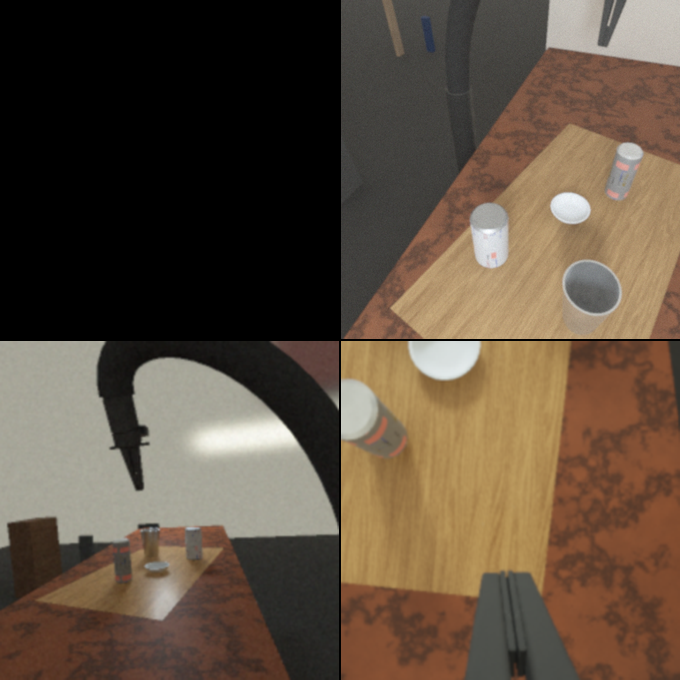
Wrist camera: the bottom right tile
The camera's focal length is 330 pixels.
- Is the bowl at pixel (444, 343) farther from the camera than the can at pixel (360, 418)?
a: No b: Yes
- b
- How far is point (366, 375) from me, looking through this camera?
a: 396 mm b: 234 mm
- a
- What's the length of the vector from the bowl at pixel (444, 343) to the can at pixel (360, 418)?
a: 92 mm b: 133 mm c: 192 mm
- c
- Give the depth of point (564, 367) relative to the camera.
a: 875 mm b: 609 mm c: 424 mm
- c
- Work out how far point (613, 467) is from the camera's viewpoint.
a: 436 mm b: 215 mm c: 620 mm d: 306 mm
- a
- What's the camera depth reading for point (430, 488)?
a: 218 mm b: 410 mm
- b
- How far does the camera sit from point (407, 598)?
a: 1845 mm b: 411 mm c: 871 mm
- b
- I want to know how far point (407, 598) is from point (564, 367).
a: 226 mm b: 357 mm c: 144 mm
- b
